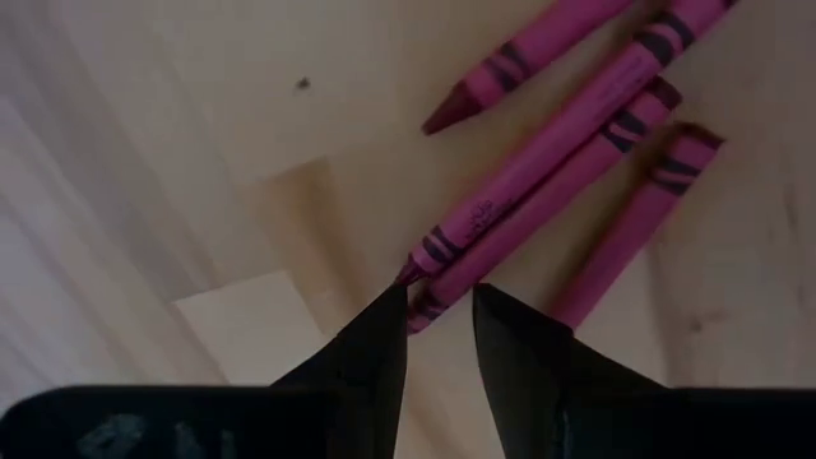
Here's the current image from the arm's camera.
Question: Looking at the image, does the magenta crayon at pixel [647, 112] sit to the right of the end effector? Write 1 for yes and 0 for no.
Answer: 1

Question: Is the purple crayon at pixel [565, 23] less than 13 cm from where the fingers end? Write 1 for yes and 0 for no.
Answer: 1

